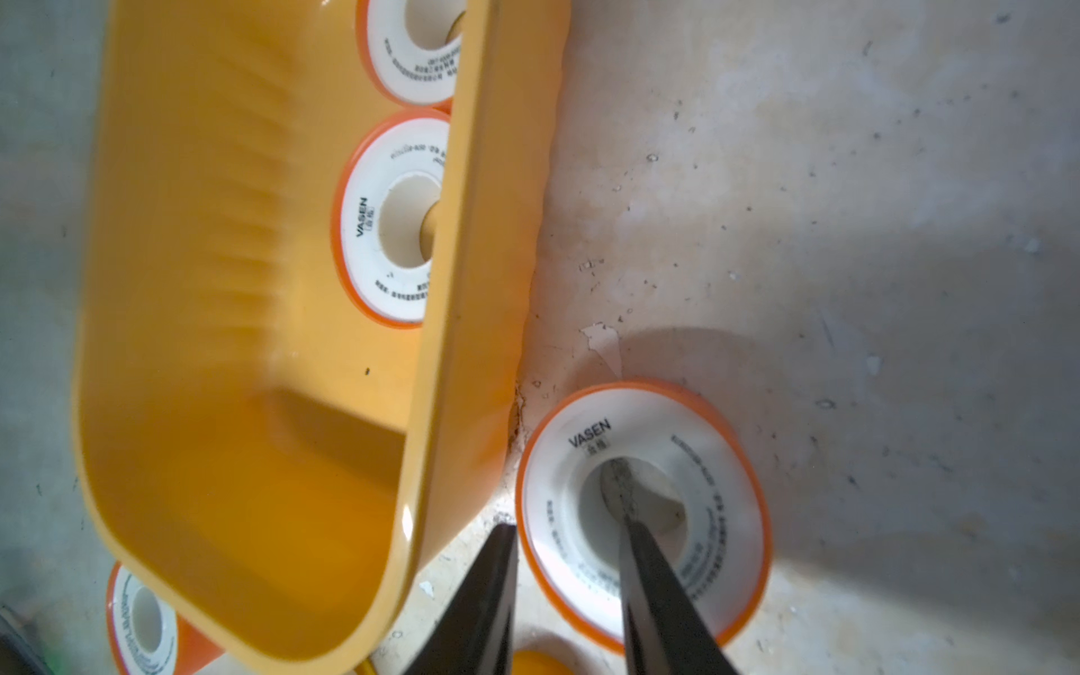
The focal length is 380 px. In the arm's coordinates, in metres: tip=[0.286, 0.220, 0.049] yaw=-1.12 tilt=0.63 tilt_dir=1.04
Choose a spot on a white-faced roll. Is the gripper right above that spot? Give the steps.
White-faced roll: pixel (707, 461)
Where the gripper would land: (571, 523)
Offset right in the image ≈ 0.036 m
Offset up in the image ≈ 0.019 m
Image right, in the arm's axes = (cos(yaw), sin(yaw)) = (cos(-1.12), sin(-1.12)) = (0.436, -0.900)
Image up, in the arm's axes = (-sin(yaw), cos(yaw)) = (0.900, 0.436)
Move = offset right × image right + offset up × image up = 0.036 × (0.436, -0.900) + 0.019 × (0.900, 0.436) = (0.033, -0.024) m
Goal = tip + move = (0.286, 0.220) + (0.033, -0.024) = (0.319, 0.196) m
Length of the move = √(0.033² + (-0.024)²) = 0.041 m
Lined up (within 0.02 m)? 0.041 ≥ 0.02, so no
